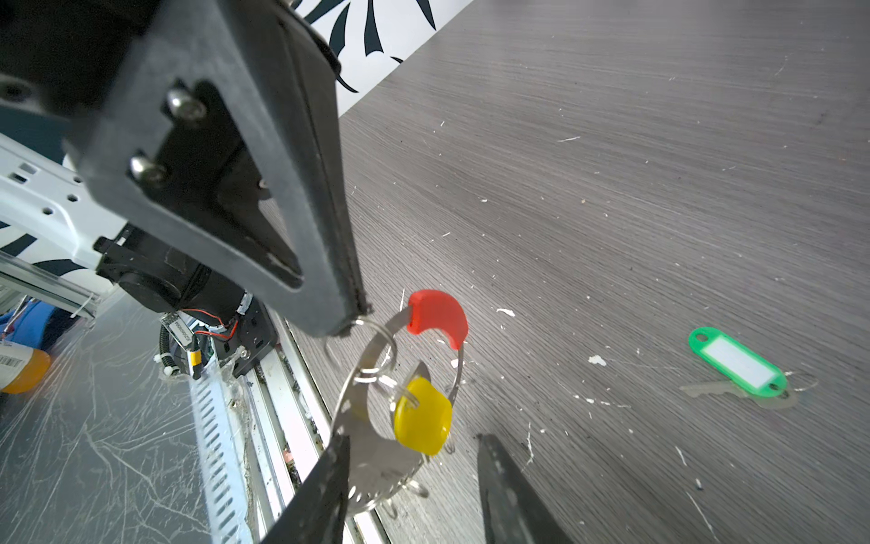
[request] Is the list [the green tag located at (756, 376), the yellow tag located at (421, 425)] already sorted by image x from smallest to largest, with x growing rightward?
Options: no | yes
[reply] no
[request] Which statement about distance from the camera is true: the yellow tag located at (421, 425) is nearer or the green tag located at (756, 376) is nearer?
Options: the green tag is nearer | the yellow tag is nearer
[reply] the yellow tag is nearer
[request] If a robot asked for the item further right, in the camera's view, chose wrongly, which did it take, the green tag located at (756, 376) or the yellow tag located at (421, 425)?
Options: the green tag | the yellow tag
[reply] the yellow tag
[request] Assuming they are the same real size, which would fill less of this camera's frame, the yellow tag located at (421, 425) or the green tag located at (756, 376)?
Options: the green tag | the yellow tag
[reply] the green tag
